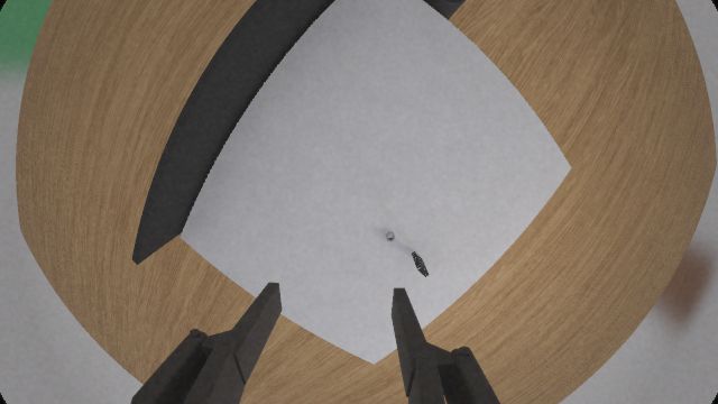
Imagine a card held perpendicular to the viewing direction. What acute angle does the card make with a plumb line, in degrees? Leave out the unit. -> 73
